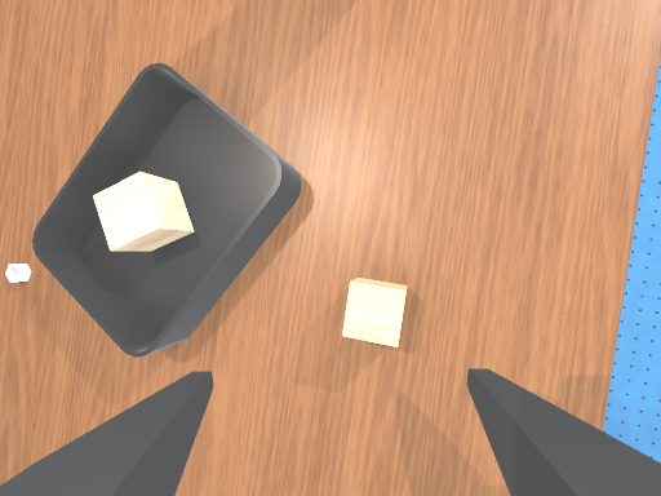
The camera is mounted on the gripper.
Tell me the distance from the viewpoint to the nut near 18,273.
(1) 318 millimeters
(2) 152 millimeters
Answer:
1
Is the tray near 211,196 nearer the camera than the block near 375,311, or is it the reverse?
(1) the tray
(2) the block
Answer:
2
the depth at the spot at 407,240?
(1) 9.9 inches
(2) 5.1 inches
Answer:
1
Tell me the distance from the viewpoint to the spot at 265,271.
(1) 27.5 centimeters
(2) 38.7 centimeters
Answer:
1
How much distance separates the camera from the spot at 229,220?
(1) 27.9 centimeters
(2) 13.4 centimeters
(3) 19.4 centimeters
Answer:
1
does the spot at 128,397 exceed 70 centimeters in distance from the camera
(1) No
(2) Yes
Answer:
1
